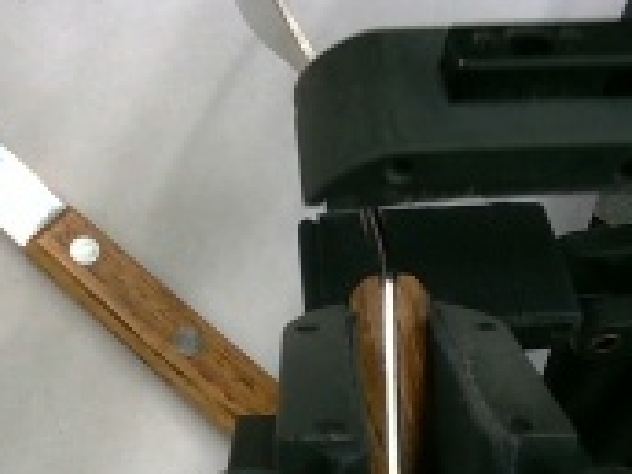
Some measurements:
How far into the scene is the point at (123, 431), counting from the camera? 158 mm
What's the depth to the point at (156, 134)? 187 mm
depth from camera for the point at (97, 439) 156 mm
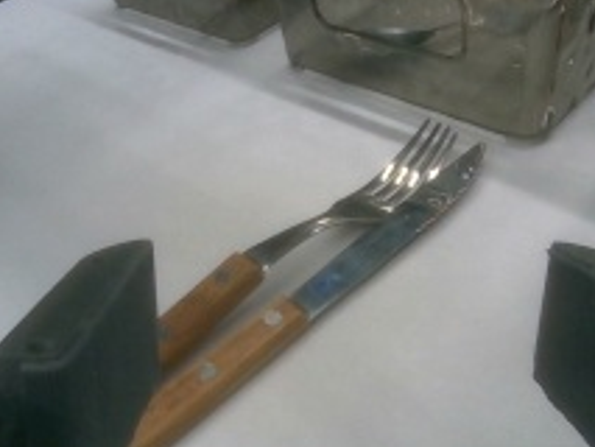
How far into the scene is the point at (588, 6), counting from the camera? 231 mm
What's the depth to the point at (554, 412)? 169 mm
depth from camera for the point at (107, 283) 83 mm
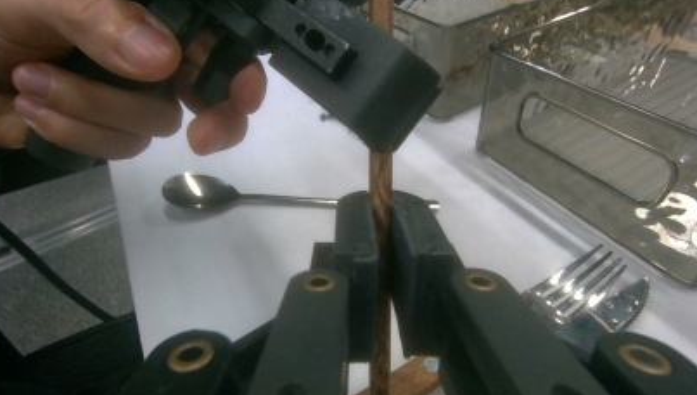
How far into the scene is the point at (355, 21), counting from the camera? 95 mm
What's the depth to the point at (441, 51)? 267 mm
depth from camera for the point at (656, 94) 307 mm
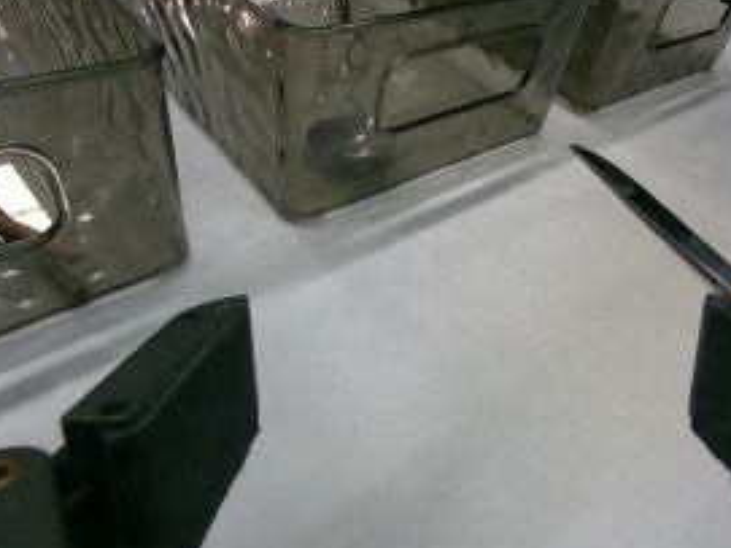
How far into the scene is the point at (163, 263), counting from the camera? 202 mm
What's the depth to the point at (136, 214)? 182 mm
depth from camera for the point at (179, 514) 74 mm
